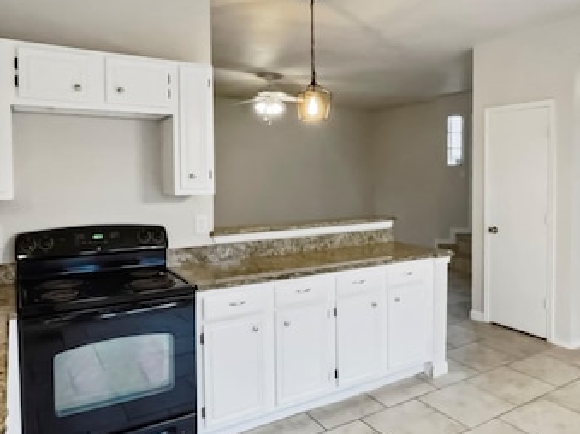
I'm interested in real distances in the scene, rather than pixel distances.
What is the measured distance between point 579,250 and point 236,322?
10.1ft

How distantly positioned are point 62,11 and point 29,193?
100cm

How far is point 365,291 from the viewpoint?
10.6ft

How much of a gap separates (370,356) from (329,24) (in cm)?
272

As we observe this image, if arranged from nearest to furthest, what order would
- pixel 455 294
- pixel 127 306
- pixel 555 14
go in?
pixel 127 306 → pixel 555 14 → pixel 455 294

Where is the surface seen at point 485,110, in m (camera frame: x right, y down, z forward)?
(1.80, -0.97, 4.88)

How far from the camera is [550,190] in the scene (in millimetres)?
4339

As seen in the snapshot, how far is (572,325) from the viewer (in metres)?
4.21

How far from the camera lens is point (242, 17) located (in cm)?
434

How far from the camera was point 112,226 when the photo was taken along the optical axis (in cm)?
300

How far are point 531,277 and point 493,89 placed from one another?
5.66 ft

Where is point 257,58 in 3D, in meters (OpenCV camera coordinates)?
(-0.33, -1.64, 5.80)

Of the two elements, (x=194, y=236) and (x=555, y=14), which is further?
(x=555, y=14)

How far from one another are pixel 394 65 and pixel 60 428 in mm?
4871

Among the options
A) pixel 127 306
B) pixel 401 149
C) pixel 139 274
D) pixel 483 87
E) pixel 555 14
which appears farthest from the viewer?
pixel 401 149

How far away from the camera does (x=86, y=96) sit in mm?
2749

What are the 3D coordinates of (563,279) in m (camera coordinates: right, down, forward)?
(2.29, 0.53, 4.27)

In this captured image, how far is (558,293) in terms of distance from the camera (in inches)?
169

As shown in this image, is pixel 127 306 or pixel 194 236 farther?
pixel 194 236

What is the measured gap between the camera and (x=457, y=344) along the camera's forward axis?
4350 millimetres

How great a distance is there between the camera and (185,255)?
3.27m

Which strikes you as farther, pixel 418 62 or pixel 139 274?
pixel 418 62

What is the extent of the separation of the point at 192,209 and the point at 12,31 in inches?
50.3
